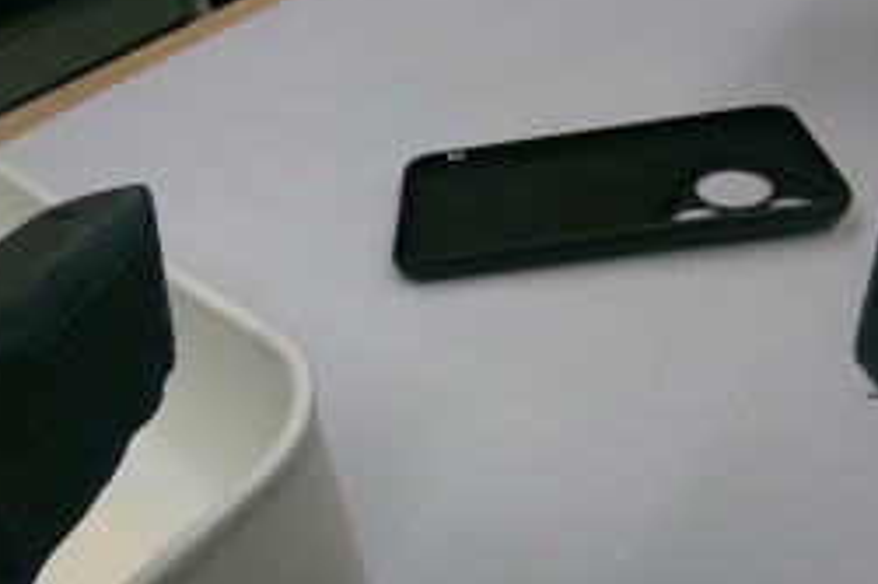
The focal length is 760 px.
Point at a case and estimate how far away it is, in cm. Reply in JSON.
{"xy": [624, 190], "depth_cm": 31.1}
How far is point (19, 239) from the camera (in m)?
0.08
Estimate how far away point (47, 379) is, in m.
0.07
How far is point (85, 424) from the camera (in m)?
0.08
